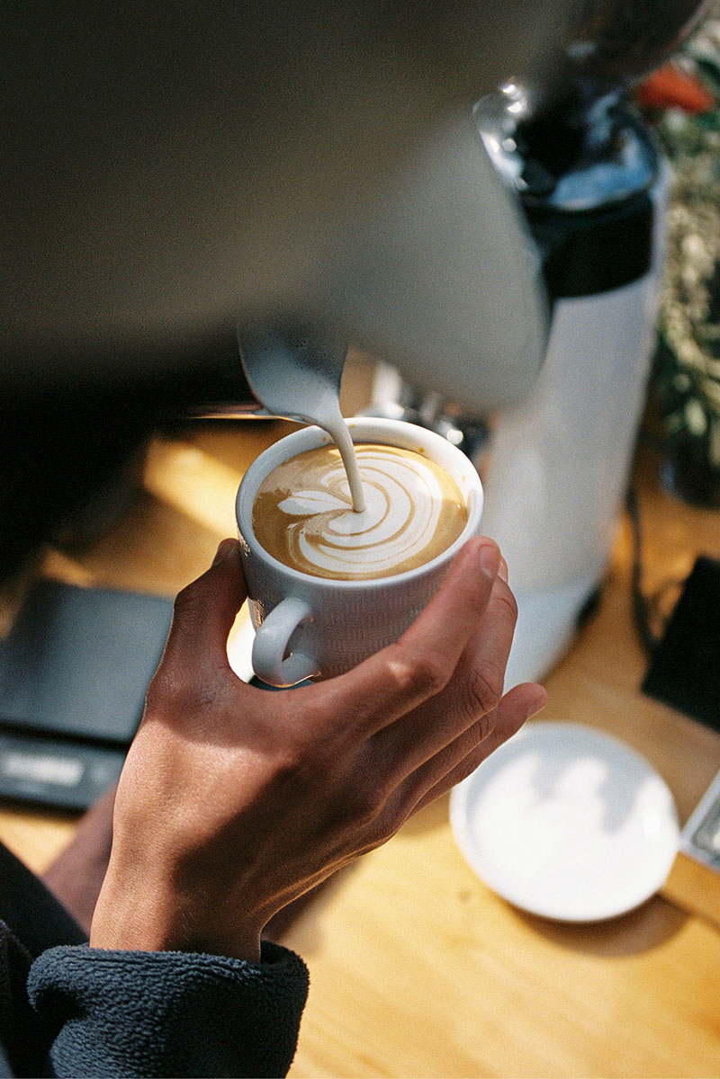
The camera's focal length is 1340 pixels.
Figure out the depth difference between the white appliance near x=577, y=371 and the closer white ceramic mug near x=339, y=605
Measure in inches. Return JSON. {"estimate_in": 9.9}
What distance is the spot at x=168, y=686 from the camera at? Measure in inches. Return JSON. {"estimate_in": 20.1}
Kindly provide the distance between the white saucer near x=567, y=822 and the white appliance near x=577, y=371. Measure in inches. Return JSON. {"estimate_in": 10.2}
